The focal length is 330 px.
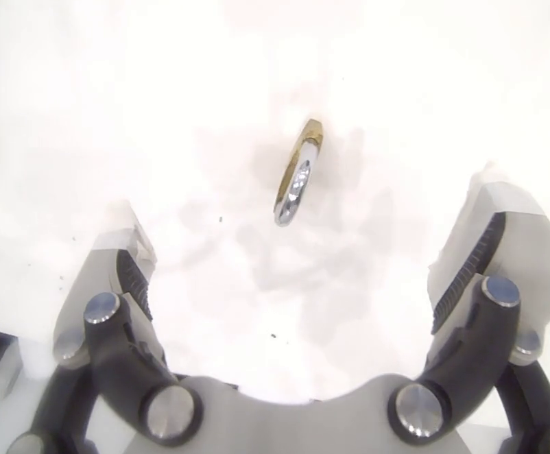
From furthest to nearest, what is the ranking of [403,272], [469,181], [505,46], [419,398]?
1. [403,272]
2. [469,181]
3. [505,46]
4. [419,398]

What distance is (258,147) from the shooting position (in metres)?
0.184

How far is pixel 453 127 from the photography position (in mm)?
164

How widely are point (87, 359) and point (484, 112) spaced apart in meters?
0.195

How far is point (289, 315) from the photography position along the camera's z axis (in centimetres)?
23.4

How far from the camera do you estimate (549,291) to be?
78 millimetres

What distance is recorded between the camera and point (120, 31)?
0.165 meters

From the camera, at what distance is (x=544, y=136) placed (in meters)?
0.159

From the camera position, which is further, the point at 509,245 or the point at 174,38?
the point at 174,38

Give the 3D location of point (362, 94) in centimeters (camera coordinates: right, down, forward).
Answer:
(4.6, -6.9, 16.3)

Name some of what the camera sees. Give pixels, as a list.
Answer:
- padlock (301, 170)

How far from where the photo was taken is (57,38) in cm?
17.0

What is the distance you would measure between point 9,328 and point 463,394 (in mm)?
320

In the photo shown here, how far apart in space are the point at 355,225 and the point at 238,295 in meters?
0.093

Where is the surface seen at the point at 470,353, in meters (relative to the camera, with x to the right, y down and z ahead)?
(0.042, 0.028, 0.069)

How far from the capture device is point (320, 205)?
194 millimetres

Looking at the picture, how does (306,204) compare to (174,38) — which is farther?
(306,204)

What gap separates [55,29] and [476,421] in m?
0.393
